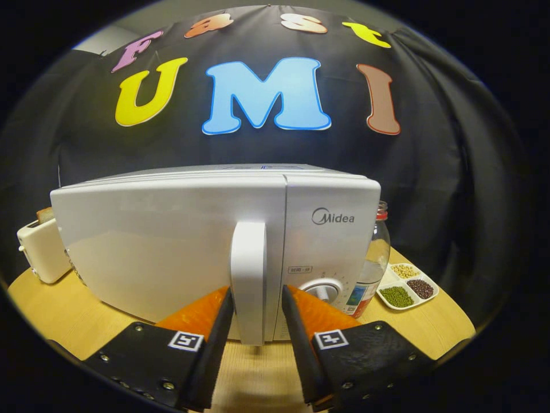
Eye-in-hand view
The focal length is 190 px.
What's the distance between the red lid at (382, 215) and the white microwave at (163, 240)?
A: 0.192 meters
B: 0.128 meters
Answer: A
Tell me the distance between the camera and point (279, 116).
A: 0.446 meters
B: 0.263 meters
Answer: A
Say the depth of point (357, 270).
A: 0.279 meters
B: 0.132 meters
Answer: B
Point (279, 116) is how far from point (284, 114) (metres)?
Answer: 0.015 meters
Camera distance of the red lid at (382, 215)?
A: 0.297 meters
B: 0.161 meters
Answer: B
Would you say the white microwave at (163, 240) or point (403, 155) is farther from the camera?
A: point (403, 155)
B: the white microwave at (163, 240)
Answer: A
Straight-line distance, point (142, 269) to point (397, 276)?
A: 0.410 meters
B: 0.715 meters
C: 1.245 meters
D: 0.236 meters
Answer: A
What depth does the camera see point (142, 269) at?
A: 0.198 meters
B: 0.129 meters
Answer: B
